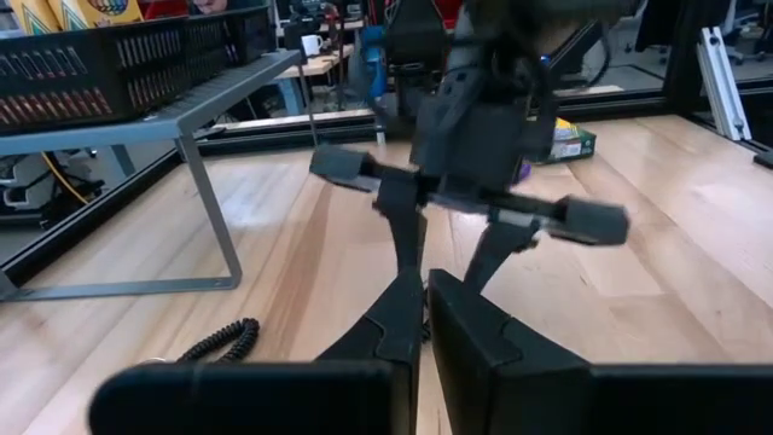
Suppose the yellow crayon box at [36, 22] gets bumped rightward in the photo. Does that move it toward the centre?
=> yes
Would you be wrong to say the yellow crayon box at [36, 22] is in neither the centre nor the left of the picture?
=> yes
